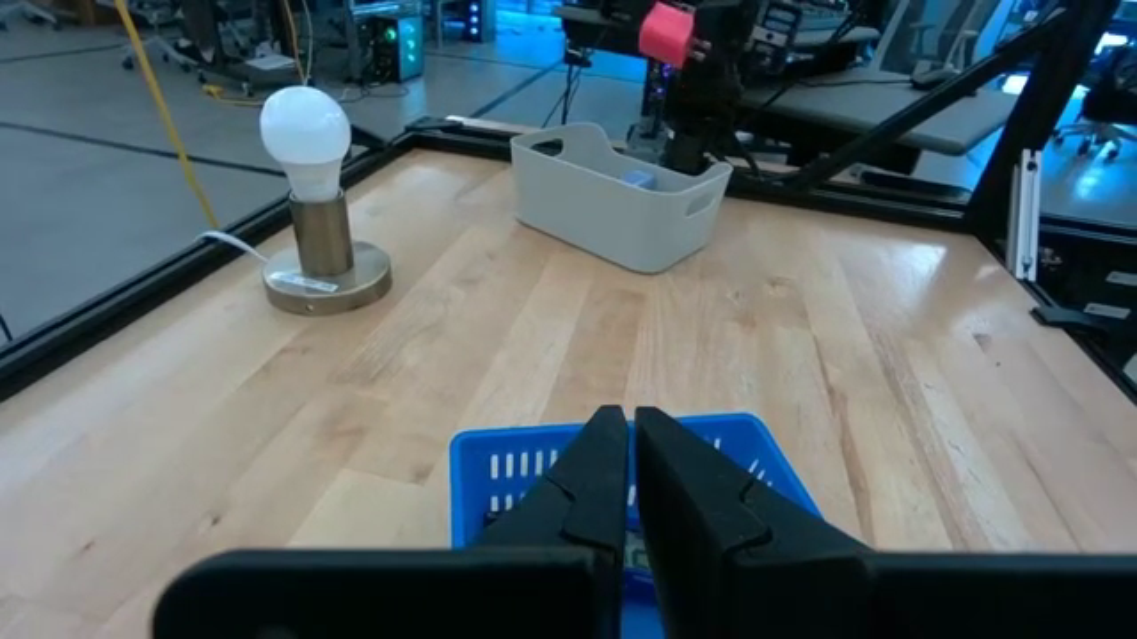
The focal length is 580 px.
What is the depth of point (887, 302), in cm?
53.7
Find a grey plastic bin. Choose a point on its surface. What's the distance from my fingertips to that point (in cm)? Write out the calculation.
Where the fingertips would meet: pixel (626, 427), depth: about 11.0 cm
Grey plastic bin: pixel (636, 224), depth: about 51.1 cm
Forward = object depth - fingertip depth = 51.1 - 11.0 = 40.1 cm
Right of the fingertips: about 4.7 cm
Down from the fingertips: about -10.9 cm
Straight-line distance = sqrt(forward^2 + right^2 + down^2) = sqrt(40.1^2 + 4.7^2 + (-10.9)^2) = 41.8 cm
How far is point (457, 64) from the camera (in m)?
5.16
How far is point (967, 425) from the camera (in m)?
0.39
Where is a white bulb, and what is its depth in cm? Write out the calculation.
Location: (306, 126)
Opposite edges: (305, 87), (305, 201)
Apparent size = 201 - 87 = 114 px
Physical size: about 7.8 cm
Depth = focal length * physical size / apparent size = 580 * 7.8 / 114 = 39.7 cm
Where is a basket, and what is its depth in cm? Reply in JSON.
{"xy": [500, 455], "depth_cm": 26.2}
